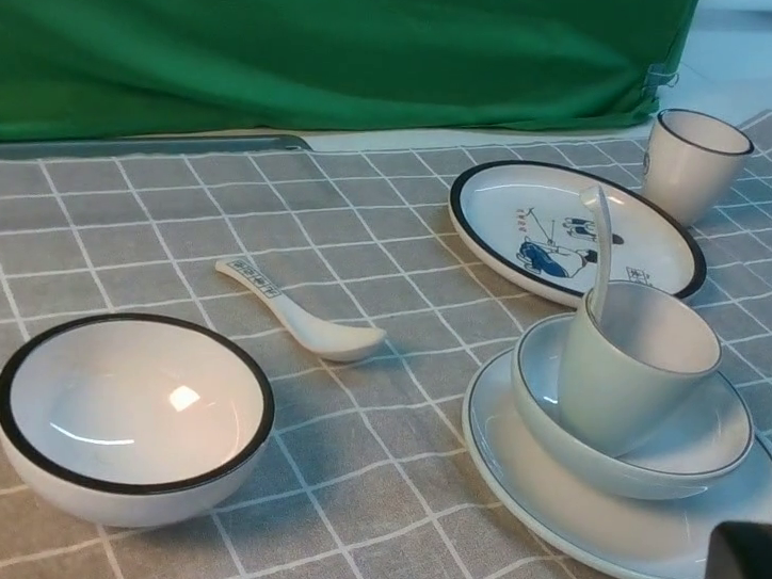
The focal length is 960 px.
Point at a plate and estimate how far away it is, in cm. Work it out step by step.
Pixel: (518, 214)
Opposite edges: (451, 189), (698, 288)
Span in the image = √((698 − 451)² + (288 − 189)²) = 266 px
Physical span ≈ 19.0 cm
Depth = focal length × physical span ÷ span in the image = 960 × 19.0 ÷ 266 = 68.6 cm
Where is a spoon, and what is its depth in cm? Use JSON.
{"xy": [338, 342], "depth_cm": 53.4}
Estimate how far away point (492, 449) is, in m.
0.502
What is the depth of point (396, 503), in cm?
46.7
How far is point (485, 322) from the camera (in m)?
0.612
